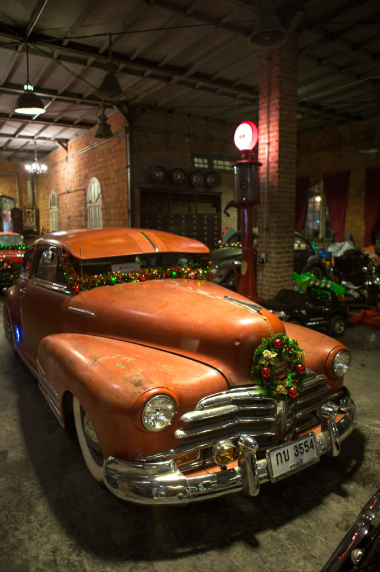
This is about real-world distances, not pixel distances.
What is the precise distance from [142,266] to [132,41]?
17.9ft

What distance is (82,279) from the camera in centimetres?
303

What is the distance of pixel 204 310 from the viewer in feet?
7.95

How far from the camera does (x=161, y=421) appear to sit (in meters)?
1.83

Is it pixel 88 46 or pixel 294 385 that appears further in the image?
pixel 88 46

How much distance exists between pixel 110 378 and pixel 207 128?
1131 centimetres

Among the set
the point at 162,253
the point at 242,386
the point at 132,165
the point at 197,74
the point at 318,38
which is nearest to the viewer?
the point at 242,386

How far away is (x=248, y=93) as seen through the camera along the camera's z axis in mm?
9148

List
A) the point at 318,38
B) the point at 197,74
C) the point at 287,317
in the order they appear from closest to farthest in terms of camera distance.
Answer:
the point at 287,317, the point at 318,38, the point at 197,74

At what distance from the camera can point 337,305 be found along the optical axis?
5.36 metres

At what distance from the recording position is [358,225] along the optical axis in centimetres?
1226

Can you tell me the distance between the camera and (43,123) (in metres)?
11.6

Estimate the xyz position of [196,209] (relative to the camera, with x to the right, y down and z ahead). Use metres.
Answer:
(0.20, -2.29, 11.44)

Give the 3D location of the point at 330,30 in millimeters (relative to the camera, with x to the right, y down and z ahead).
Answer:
(2339, -4263, 6402)

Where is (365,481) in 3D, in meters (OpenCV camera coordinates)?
(1.09, 1.21, 2.38)

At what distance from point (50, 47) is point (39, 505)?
7121 mm

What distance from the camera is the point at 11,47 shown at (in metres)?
6.75

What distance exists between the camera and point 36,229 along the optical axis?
18.5 metres

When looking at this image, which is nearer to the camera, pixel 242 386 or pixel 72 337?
pixel 242 386

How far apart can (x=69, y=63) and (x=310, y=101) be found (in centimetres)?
620

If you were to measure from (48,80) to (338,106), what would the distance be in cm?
765

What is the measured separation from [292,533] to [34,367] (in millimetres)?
2485
